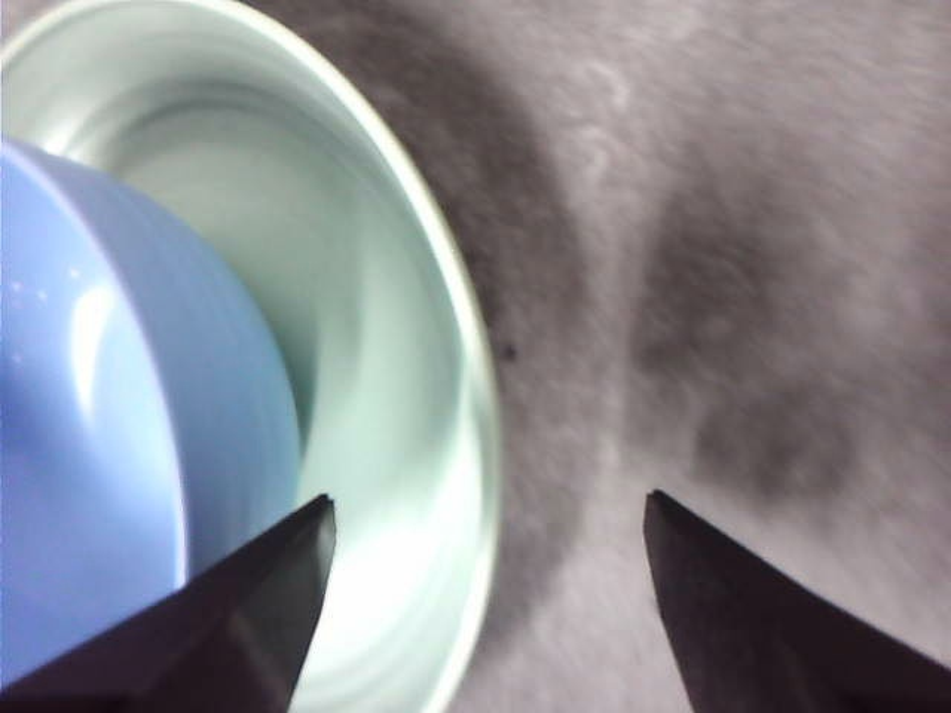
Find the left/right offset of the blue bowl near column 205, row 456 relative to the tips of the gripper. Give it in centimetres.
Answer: left 4.9 cm
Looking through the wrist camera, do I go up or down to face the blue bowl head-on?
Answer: up
